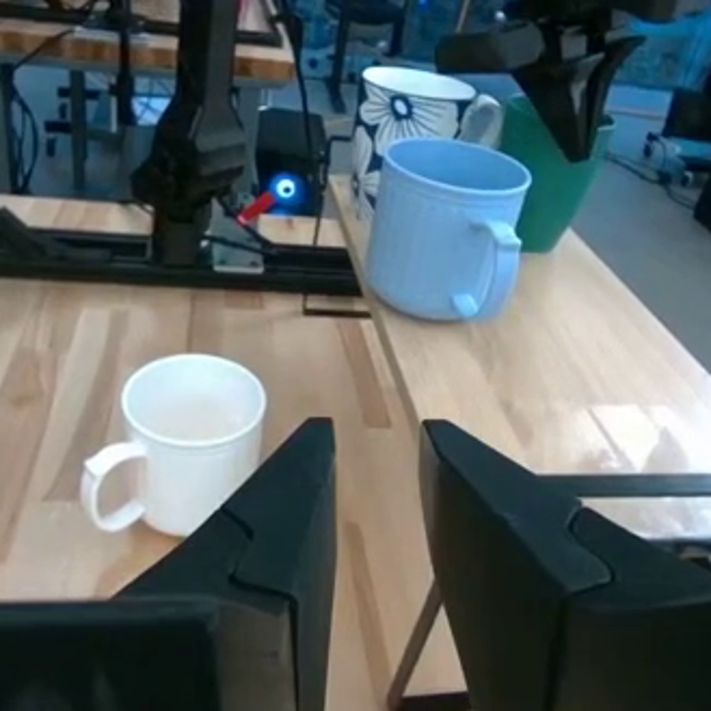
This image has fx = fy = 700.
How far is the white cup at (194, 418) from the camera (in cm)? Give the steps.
Actual size ≈ 11.1 cm
Endpoints: (143, 518), (225, 359)
Size in pixels = √((225 - 143)² + (518 - 359)²) = 179 px
Distance from the camera = focal length · actual size / size in pixels = 700 · 11.1 / 179 = 43.4 cm
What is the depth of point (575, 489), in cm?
27.4
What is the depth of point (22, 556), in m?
0.417
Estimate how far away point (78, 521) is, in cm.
44.5
